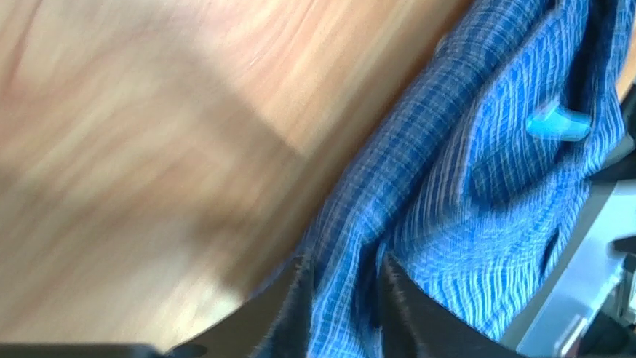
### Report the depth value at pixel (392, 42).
approximately 16.8 cm

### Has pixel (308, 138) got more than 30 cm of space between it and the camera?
no

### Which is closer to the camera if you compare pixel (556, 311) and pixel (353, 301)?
pixel (353, 301)

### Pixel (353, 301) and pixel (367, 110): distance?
approximately 6.9 cm

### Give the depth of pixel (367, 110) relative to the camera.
approximately 17.4 cm

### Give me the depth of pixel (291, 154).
approximately 15.6 cm

